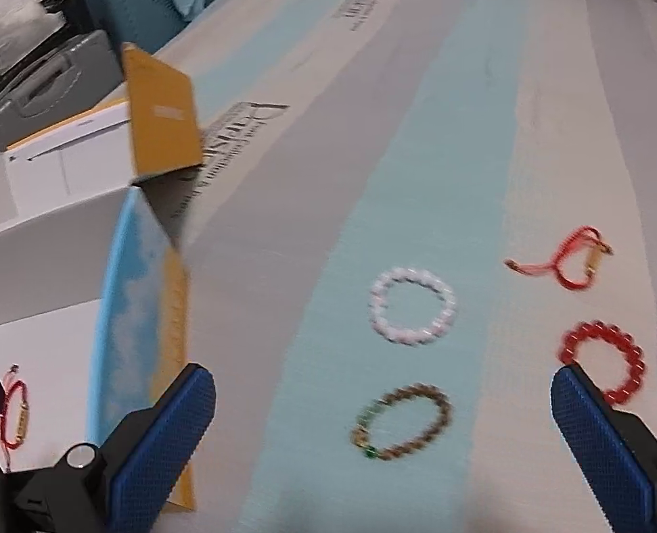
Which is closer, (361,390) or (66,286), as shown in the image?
(361,390)

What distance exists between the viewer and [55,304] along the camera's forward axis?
1.295 feet

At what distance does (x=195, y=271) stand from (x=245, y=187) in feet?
0.411

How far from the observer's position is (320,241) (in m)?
0.393

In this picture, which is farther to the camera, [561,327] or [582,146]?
[582,146]

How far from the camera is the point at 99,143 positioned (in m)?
0.508

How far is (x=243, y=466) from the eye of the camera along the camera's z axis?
0.897 ft

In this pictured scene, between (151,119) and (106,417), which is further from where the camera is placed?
(151,119)

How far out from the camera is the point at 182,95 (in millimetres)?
449

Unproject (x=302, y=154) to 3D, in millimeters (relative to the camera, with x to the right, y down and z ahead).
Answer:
(-33, -136, 494)

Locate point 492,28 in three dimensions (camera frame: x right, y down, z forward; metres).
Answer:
(0.306, -0.469, 0.673)

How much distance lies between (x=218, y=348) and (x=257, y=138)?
1.024ft

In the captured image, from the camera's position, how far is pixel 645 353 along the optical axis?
0.257 metres

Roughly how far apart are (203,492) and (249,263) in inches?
8.27

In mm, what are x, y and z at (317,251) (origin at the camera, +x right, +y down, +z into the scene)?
(-10, -14, 385)

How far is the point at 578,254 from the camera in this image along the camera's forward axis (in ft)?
1.074

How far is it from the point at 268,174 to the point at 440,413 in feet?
1.086

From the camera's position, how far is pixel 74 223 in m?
0.327

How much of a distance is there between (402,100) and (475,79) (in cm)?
13.0

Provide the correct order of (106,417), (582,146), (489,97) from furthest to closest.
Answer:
(489,97) > (582,146) > (106,417)

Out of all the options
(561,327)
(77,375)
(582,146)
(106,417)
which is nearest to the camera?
(106,417)

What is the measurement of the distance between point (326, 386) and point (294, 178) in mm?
252

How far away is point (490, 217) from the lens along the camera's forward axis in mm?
377
